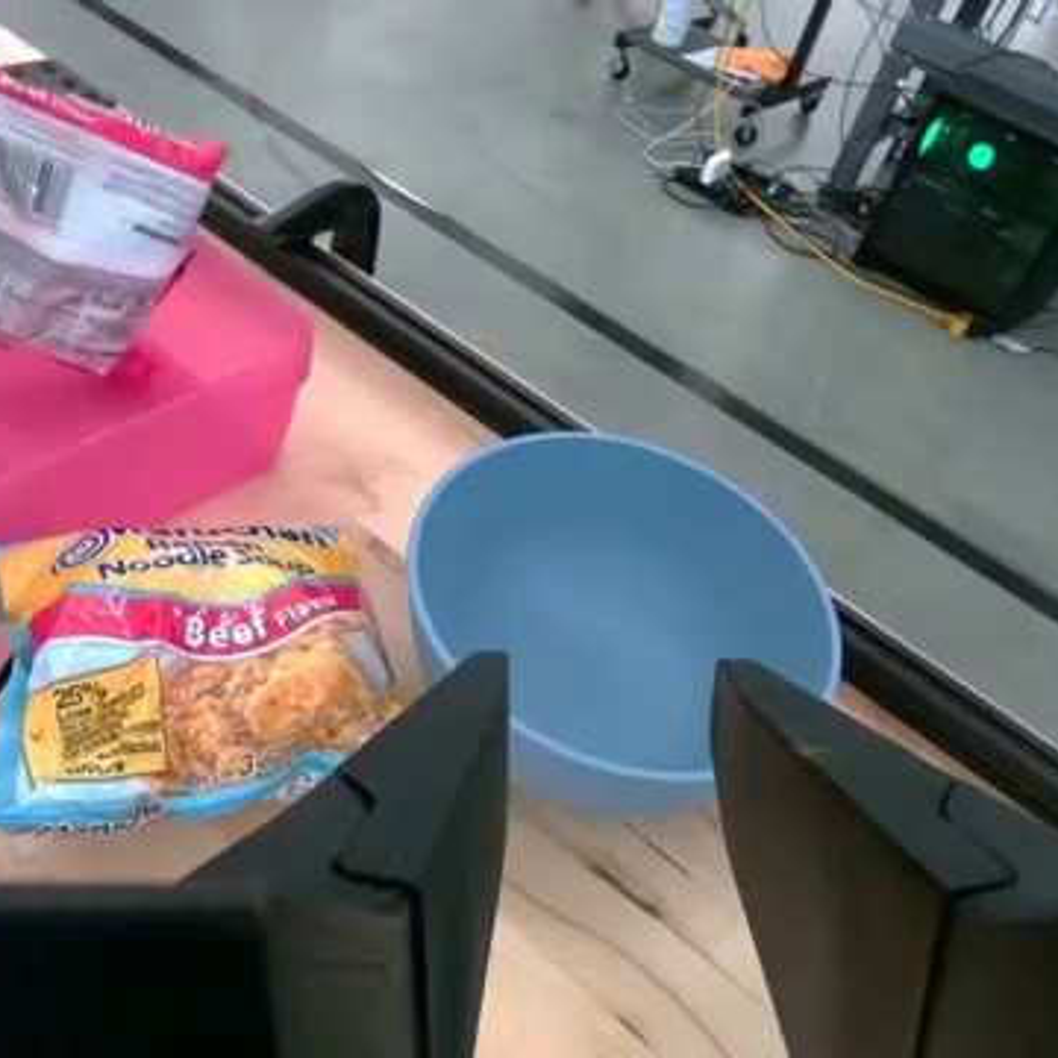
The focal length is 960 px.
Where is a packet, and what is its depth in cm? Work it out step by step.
Pixel: (195, 695)
Endpoints: (5, 688), (383, 656)
Span in the image = √((383 - 5)² + (688 - 656)²) = 379 px
True span ≈ 11.0 cm
Distance = focal length × true span / span in the image = 960 × 11.0 / 379 = 27.9 cm
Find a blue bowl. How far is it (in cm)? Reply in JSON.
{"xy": [601, 562], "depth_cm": 39.0}
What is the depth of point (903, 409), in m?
2.276
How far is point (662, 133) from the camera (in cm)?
313.0
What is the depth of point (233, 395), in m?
0.368
